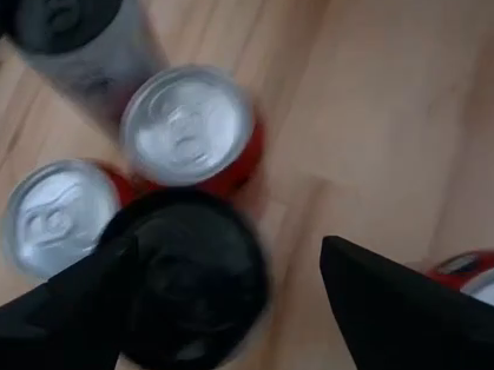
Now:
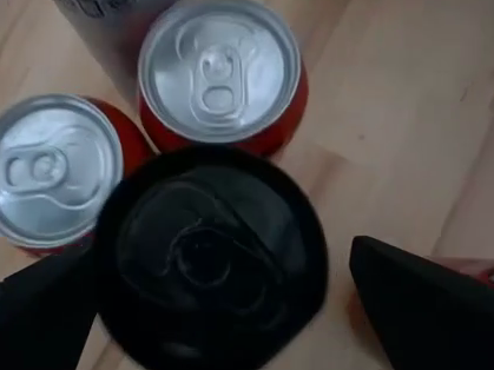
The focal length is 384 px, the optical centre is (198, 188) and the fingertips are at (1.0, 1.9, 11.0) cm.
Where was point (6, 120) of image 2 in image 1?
[24, 187]
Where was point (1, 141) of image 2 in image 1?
[22, 205]
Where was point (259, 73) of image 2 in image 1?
[217, 123]
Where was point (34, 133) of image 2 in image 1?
[47, 195]
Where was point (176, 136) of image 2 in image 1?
[157, 181]
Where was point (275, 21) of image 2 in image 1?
[223, 82]
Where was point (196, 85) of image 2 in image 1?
[169, 139]
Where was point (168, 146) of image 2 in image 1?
[150, 191]
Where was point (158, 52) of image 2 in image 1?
[137, 118]
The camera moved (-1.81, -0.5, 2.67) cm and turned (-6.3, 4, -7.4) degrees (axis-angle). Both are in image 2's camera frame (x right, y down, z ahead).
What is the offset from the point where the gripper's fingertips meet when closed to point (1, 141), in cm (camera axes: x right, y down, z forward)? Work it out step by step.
In image 1: (22, 205)
Lens distortion: small, but there's too little parallax to triangulate reliably
Depth ≈ 13.0 cm
Right of the camera = (x − centre x) × depth / focal length = (1 − 198) × 13.0 / 384 = -6.7 cm
Down from the camera = (y − centre y) × depth / focal length = (141 − 188) × 13.0 / 384 = -1.6 cm
From the fingertips = (right, down, depth) − fingertips = (-6.7, -1.6, 13.0) − (1.0, 1.9, 11.0) = (-7.7, -3.5, 2.0) cm
If I closed now, would that point be between the fingertips? no
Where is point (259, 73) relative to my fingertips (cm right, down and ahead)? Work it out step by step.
In image 1: (217, 123)
Lens distortion: small
Without the rotation = (217, 123) rotated by (6.3, -4, 7.4) degrees = (202, 80)
Shift in x = 202 − 259 = -57 px
Pixels from centre = 202 − 198 = 4 px
Depth = (focal length × move right − pixels from centre × move ahead) / shift = (384 × (-1.81) − 4 × 2.67) / (-57) = (-695.04 − 10.68) / (-57) = -705.72 / (-57) = 12.4 cm
Right of the camera = (x − centre x) × depth / focal length = (259 − 198) × 12.4 / 384 = 2.0 cm
Down from the camera = (y − centre y) × depth / focal length = (73 − 188) × 12.4 / 384 = -3.7 cm
From the fingertips = (right, down, depth) − fingertips = (2.0, -3.7, 12.4) − (1.0, 1.9, 11.0) = (1.0, -5.6, 1.4) cm
If I closed now, would that point be between the fingertips? no
